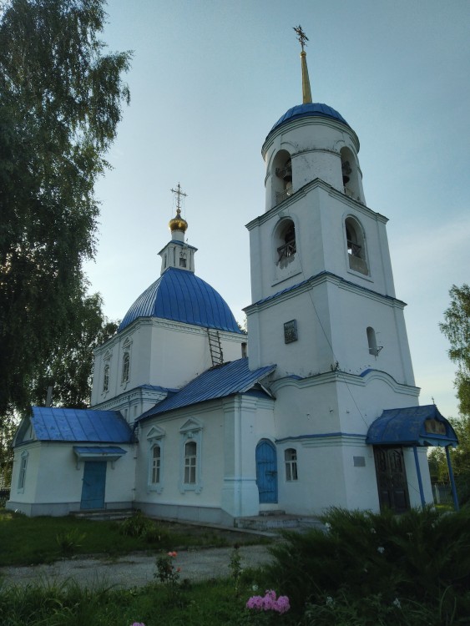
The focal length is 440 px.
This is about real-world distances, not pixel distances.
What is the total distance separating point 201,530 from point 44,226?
849cm

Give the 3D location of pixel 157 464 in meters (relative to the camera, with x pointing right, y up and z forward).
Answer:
(-3.00, -5.86, 17.12)

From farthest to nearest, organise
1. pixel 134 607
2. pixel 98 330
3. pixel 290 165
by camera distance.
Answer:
pixel 98 330 → pixel 290 165 → pixel 134 607

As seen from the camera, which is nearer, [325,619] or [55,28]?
[325,619]

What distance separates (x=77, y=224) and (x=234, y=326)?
15.1 m

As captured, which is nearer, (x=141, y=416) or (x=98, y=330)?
(x=141, y=416)

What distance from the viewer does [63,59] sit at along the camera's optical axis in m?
9.65

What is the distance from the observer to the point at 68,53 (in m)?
9.66

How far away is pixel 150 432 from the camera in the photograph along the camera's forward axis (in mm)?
17766

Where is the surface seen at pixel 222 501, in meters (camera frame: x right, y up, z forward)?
(-0.35, -5.31, 12.49)

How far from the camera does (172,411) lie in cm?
1620

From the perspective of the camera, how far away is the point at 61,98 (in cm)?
958

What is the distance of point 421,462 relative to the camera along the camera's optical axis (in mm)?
13336

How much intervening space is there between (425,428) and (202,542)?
20.2ft

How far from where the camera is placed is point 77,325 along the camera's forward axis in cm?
1000

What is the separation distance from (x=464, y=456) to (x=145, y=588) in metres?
21.4

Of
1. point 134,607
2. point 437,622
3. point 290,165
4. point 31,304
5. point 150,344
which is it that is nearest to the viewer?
point 437,622

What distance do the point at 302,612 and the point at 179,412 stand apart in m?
12.4

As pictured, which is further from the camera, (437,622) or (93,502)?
(93,502)

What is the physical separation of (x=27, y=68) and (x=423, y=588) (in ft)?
35.6

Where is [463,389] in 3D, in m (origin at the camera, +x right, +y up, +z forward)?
(10.39, -3.47, 20.11)

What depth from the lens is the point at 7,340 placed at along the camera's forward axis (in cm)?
857

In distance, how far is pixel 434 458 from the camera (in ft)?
116
